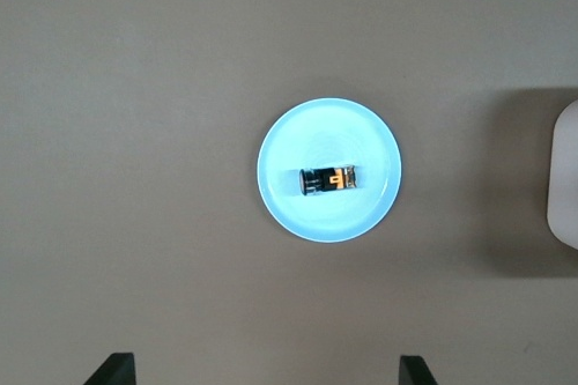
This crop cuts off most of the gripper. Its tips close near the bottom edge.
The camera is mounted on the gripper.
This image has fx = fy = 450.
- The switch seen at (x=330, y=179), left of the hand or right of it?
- right
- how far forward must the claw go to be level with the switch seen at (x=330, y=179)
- ~402 millimeters
